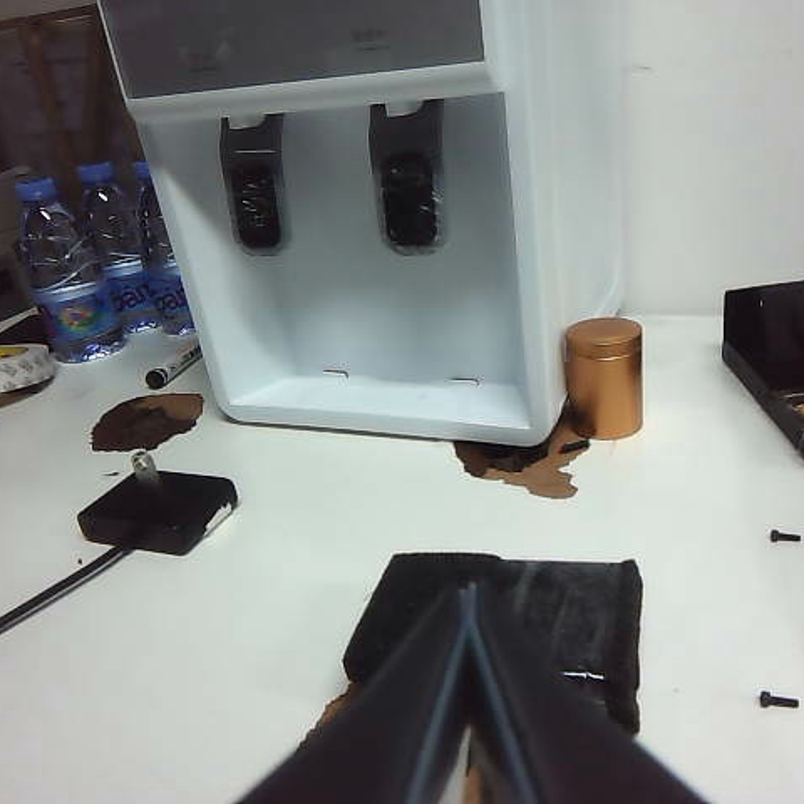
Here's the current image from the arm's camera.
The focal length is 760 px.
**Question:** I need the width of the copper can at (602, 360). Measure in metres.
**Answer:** 0.044m

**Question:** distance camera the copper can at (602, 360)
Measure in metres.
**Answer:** 0.452m

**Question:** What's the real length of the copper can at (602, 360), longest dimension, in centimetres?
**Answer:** 7.4cm

